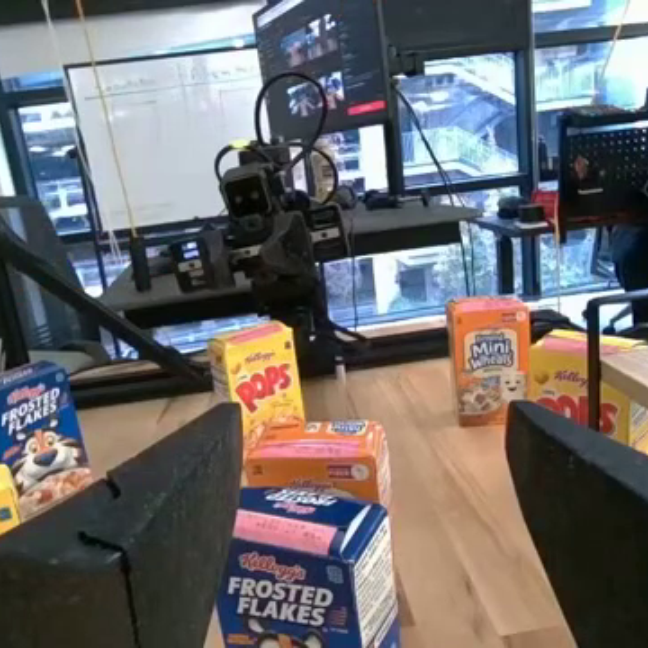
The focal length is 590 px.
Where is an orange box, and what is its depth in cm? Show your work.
Location: (488, 321)
Edge pixels: (486, 298), (496, 424)
Size in the image = √((496 - 486)² + (424 - 298)²) = 126 px
Physical size ≈ 12.8 cm
Distance from the camera = focal length · physical size / size in the image = 590 · 12.8 / 126 = 59.9 cm
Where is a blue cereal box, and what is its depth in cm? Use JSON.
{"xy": [20, 402], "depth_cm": 50.6}
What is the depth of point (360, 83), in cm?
126.9
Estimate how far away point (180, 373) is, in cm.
78.1
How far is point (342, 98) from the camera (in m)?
1.33
